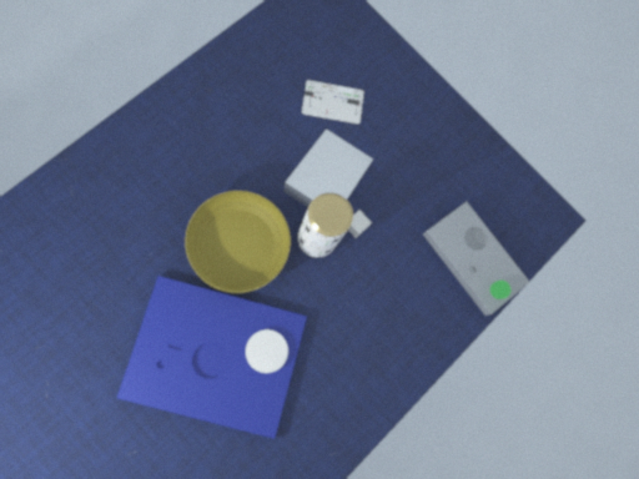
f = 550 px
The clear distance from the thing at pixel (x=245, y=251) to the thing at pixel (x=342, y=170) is 1.3 inches.
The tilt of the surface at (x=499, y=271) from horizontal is 0 degrees.
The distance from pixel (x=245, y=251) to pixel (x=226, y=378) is 6.6 inches.
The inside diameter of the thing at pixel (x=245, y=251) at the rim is 5.2 inches.
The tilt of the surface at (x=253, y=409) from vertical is 90 degrees.
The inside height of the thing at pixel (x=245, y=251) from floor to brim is 1.1 inches.
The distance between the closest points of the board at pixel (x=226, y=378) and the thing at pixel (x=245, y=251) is 0.4 inches.
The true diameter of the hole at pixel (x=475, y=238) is 1.3 inches.
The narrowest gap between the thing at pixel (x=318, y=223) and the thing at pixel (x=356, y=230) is 0.7 inches.
